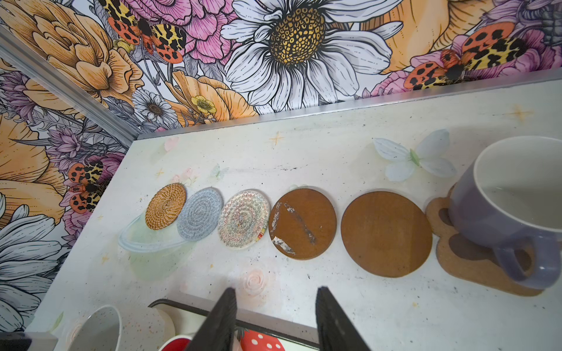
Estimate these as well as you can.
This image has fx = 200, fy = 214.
Is the lavender mug @ column 498, row 218 leftward or rightward of the gripper? Tell me briefly. Right, I think.
Forward distance along the gripper's pointing direction, fingertips to the lavender mug @ column 498, row 218? Tell me briefly. That'd be 8 centimeters.
If we only count the gripper's forward direction, how far is the paw coaster @ column 466, row 263 from the fingertips? Tell me briefly. 10 centimeters or so.
How much lateral travel brings the tool tip in line with the paw coaster @ column 466, row 263? Tell me briefly. Approximately 22 centimeters to the right.
